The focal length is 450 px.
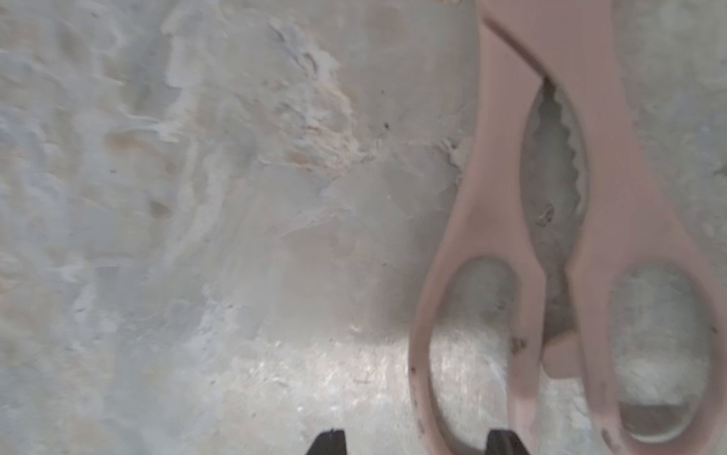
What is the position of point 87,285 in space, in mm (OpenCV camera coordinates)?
(-74, 14, 133)

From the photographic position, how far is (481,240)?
4.00 inches

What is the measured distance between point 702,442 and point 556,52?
0.091 metres

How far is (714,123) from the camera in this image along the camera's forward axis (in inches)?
3.41

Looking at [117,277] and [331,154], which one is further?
[117,277]

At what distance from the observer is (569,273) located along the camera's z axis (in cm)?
9.8

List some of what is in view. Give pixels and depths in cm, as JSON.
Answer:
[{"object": "table", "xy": [73, 119], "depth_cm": 11.9}, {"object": "pale pink scissors", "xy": [538, 8], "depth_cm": 8.3}]

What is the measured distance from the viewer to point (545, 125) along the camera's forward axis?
0.309 ft

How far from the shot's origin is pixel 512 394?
113mm

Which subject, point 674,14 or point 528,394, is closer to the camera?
point 674,14

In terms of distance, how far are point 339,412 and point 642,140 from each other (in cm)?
10.1

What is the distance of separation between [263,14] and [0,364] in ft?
0.410

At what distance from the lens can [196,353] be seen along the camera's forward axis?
132 millimetres

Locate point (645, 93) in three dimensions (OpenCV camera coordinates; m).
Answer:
(0.061, -0.027, 0.088)

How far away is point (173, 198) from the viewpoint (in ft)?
0.393

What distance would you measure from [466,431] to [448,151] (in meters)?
0.071

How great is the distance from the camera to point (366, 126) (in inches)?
4.05

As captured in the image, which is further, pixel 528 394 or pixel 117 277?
pixel 117 277
